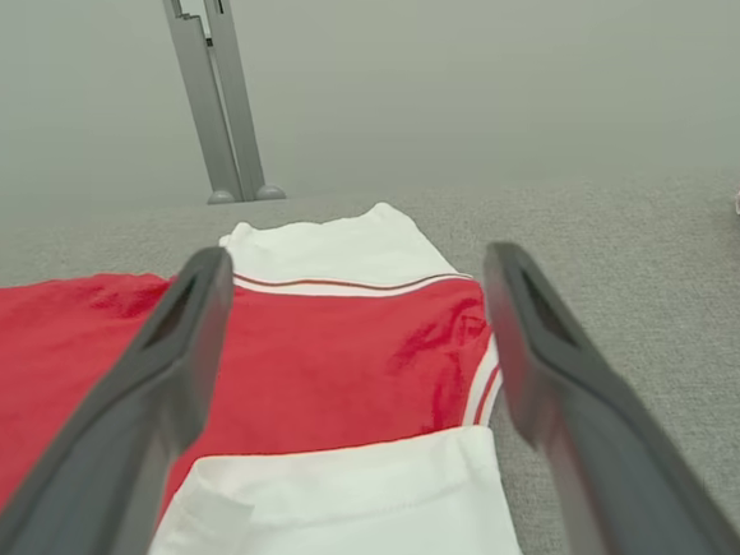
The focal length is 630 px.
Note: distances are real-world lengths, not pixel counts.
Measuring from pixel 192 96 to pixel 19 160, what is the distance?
26.5 cm

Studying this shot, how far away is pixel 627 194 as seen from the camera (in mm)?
446

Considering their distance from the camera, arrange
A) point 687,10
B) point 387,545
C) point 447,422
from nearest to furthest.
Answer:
1. point 387,545
2. point 447,422
3. point 687,10

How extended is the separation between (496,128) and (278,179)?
0.29 m

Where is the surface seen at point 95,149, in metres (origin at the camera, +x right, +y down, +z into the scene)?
(-0.368, -0.171, 0.808)

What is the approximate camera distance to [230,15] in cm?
71.4

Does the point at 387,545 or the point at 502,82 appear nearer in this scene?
the point at 387,545

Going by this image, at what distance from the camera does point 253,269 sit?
0.38 m

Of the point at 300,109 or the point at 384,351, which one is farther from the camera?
the point at 300,109

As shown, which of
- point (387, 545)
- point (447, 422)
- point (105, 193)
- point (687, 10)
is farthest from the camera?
point (105, 193)

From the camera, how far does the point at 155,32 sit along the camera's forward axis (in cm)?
72.4

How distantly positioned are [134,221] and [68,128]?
40.6 cm

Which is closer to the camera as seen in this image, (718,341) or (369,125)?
(718,341)

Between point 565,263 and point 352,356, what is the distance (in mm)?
146

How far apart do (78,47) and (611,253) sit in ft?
2.21

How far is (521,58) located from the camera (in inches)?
29.24

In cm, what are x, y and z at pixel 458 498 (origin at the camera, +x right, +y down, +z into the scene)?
(3.0, 7.5, 22.6)

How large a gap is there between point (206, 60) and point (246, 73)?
0.05 metres

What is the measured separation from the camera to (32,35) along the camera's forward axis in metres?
0.72

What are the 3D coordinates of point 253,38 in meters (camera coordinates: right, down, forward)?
(-0.141, -0.289, 0.729)

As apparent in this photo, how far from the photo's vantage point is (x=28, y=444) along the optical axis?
0.917 feet

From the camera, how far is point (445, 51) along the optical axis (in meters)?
0.74

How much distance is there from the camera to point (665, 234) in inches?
15.38
